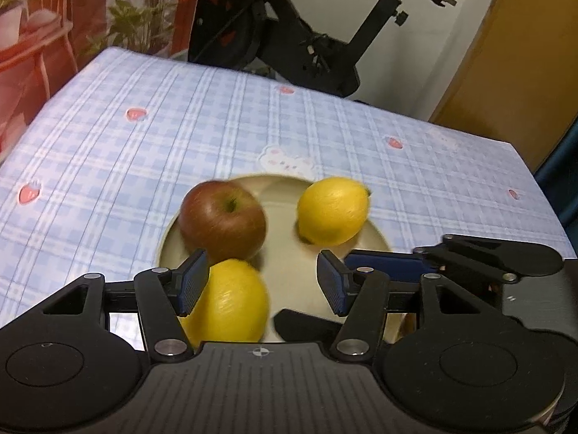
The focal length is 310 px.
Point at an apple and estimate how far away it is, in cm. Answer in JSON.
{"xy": [222, 219], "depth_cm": 19.6}
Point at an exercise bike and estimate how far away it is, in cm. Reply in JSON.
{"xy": [233, 30], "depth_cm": 107.3}
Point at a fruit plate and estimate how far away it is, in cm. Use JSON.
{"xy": [284, 262], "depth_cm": 24.5}
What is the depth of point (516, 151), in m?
0.55
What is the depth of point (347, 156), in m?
0.36
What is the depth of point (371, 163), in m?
0.37
